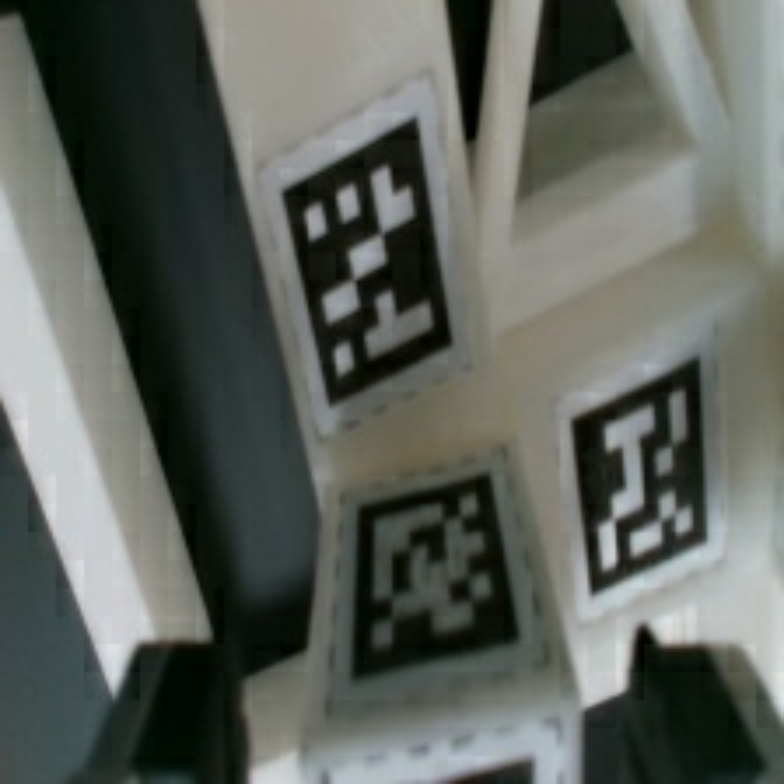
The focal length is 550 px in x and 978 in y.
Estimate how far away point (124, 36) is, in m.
0.166
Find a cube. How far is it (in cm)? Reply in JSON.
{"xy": [435, 645], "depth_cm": 6.6}
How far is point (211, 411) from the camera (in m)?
0.196
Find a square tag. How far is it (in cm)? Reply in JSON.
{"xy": [358, 215], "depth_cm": 7.8}
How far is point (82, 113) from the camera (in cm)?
17.1
